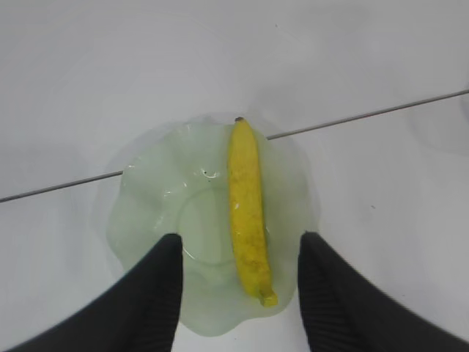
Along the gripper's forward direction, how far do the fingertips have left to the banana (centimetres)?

I'd say 24.5 centimeters.

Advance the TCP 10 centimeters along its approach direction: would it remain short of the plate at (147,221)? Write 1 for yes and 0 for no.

1

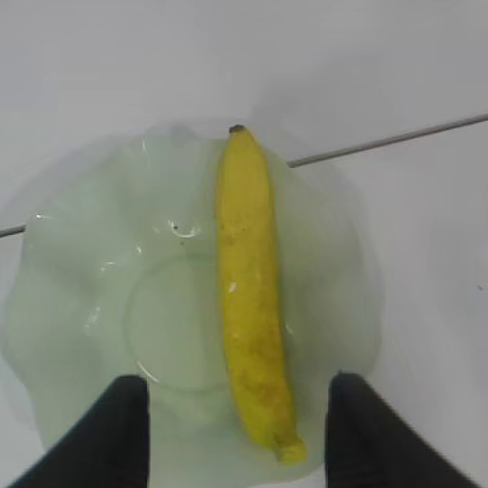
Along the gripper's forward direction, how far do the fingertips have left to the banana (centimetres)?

I'd say 25.1 centimeters.

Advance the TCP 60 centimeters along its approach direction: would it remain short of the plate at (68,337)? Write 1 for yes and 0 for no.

0

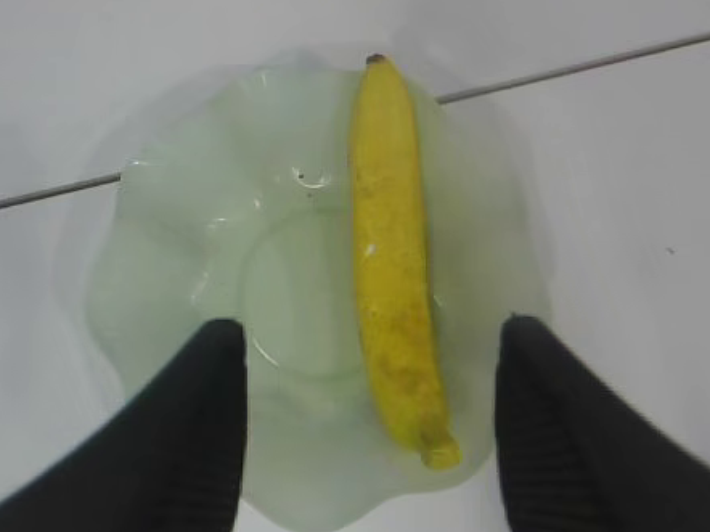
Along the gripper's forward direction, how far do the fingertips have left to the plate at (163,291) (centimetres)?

I'd say 24.7 centimeters.

